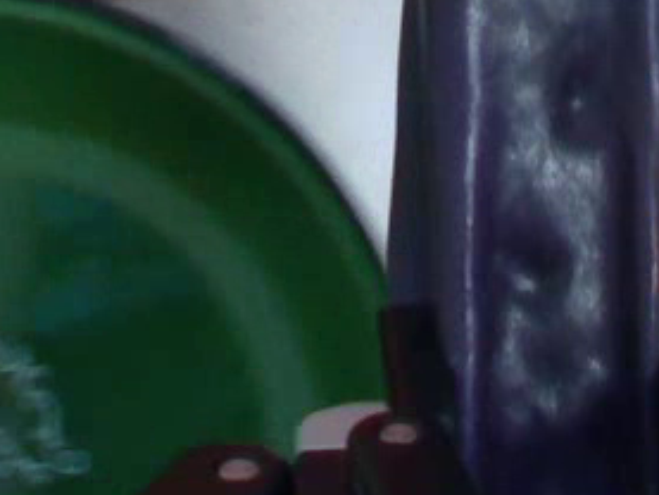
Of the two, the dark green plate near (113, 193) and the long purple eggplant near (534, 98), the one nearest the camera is the long purple eggplant.
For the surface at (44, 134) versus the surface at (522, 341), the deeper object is the surface at (44, 134).
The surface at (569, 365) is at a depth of 171 millimeters.
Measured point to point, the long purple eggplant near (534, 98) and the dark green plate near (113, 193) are 184 millimeters apart.
